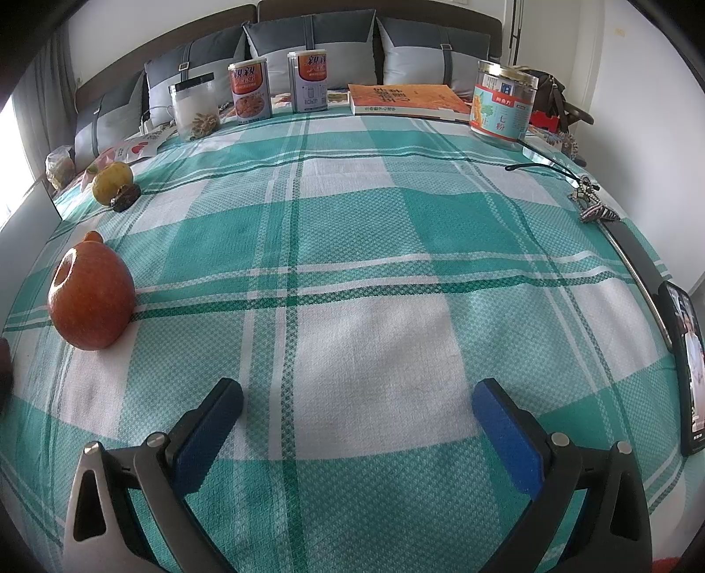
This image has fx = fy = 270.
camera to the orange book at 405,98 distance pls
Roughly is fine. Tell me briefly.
Approximately 35 centimeters.

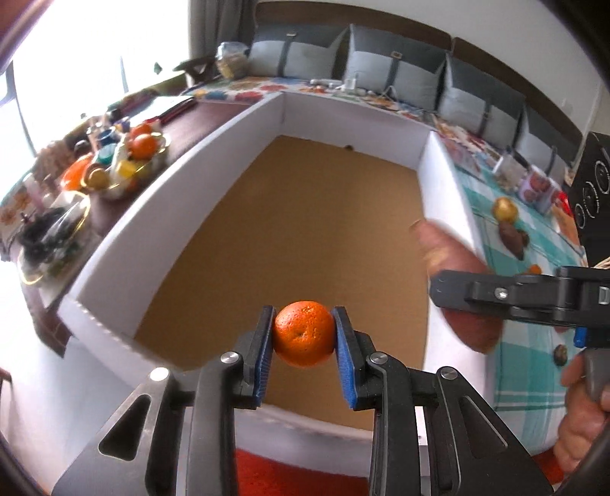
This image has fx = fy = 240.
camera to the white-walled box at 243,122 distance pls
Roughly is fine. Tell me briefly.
Approximately 28 centimeters.

